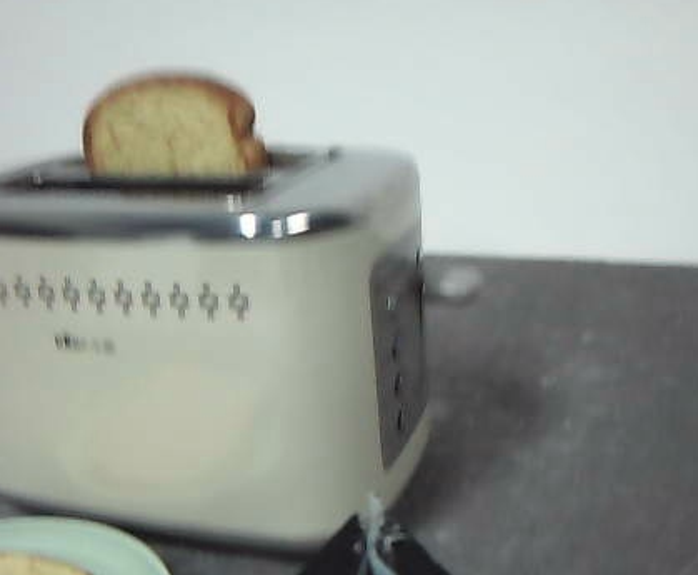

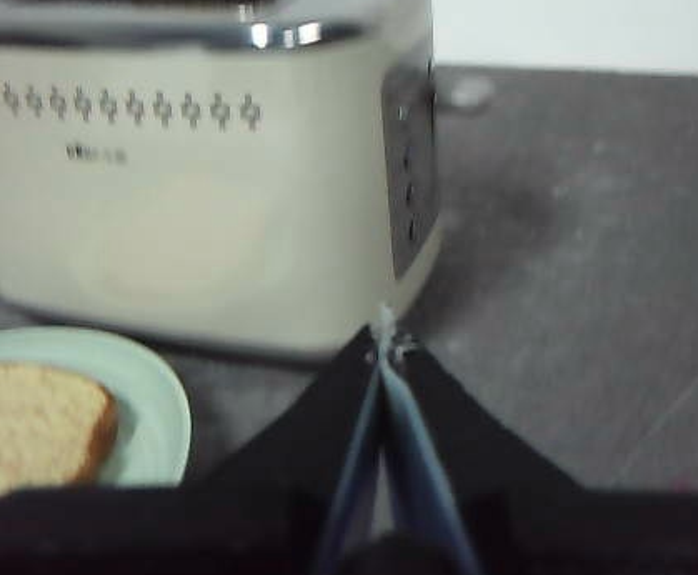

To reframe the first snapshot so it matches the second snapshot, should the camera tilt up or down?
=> down
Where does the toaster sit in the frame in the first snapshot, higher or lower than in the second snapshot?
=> lower
